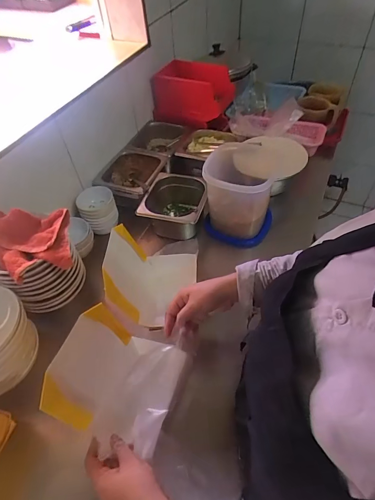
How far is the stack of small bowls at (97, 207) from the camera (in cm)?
82.4
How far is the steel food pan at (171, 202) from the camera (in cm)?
83.0
